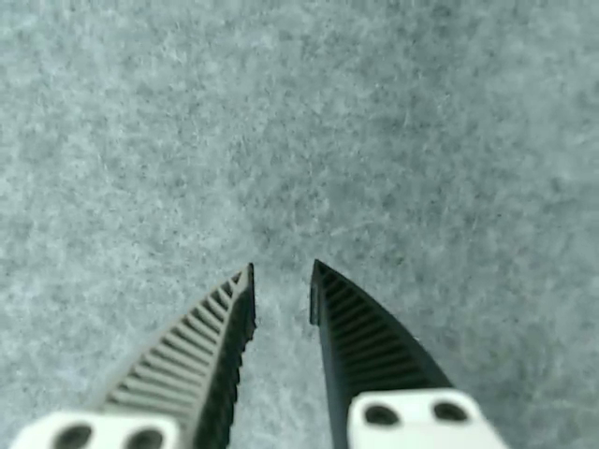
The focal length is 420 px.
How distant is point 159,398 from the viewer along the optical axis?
0.079 m

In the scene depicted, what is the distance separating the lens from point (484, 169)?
0.463ft

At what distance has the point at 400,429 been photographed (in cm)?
7.0

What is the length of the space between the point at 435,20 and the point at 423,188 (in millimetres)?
54

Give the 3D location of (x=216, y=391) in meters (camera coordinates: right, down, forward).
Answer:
(-0.016, 0.033, 0.085)

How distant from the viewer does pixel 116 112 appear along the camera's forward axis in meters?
0.137

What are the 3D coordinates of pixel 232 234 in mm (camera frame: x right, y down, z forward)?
(-22, 3, 142)

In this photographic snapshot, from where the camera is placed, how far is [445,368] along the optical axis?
5.76 inches

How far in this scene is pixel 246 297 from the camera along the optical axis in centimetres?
11.2

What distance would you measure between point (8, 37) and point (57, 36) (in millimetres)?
16

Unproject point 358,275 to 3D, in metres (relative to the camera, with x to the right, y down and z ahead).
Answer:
(0.021, 0.017, 0.144)

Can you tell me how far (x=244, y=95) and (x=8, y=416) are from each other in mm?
136

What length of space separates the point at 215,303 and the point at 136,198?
5.5cm

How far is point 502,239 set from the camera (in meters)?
0.143

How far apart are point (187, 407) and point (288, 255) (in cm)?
7.2

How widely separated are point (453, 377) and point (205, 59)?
13.5 cm

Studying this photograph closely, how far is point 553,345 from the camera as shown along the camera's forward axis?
0.146 metres

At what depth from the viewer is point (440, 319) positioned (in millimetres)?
145
